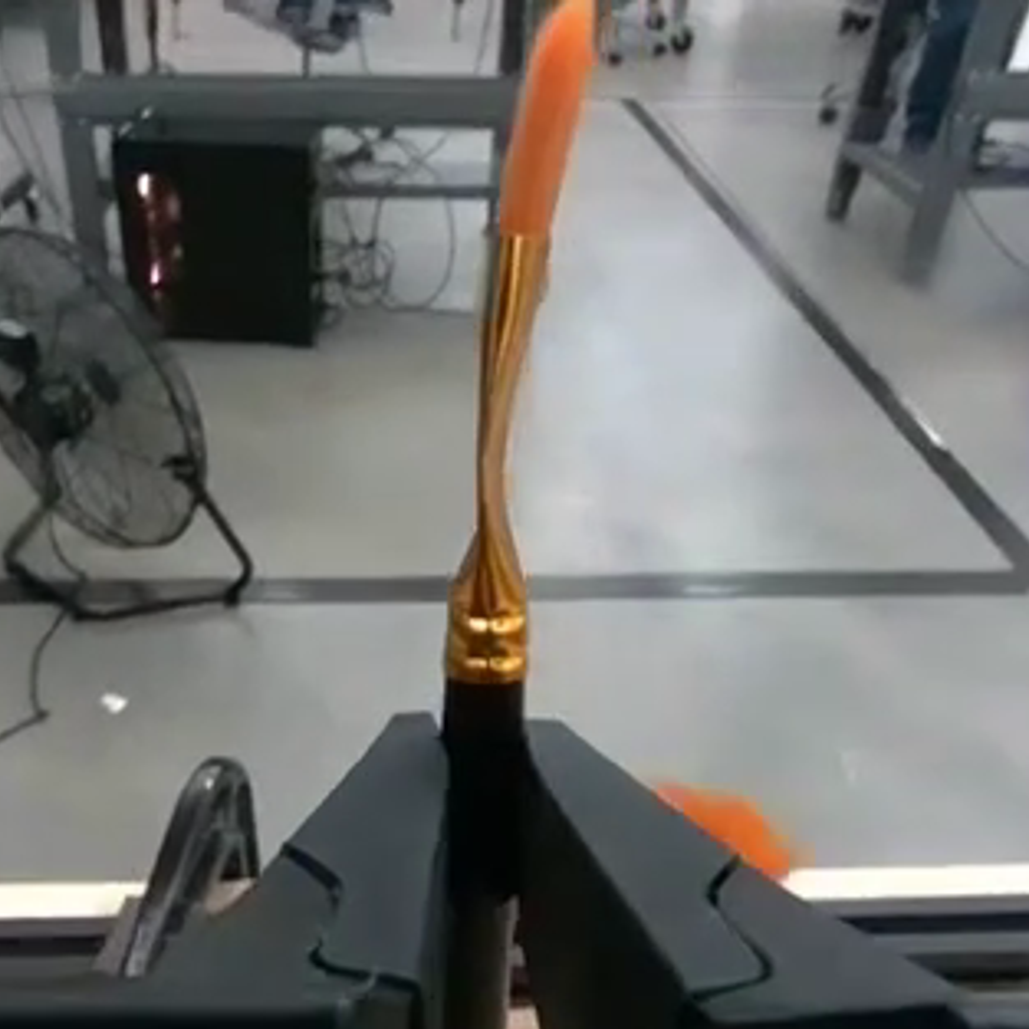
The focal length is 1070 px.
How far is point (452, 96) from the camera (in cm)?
265.1
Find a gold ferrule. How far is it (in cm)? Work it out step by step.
Position in the image: (488, 596)
Opposite edges: (485, 683), (507, 236)
Apparent size = √((507 - 485)² + (683 - 236)²) = 448 px
Physical size ≈ 3.9 cm
Distance from the camera = focal length · physical size / apparent size = 1070 · 3.9 / 448 = 9.3 cm
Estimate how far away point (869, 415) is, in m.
2.45
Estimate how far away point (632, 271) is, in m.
3.16
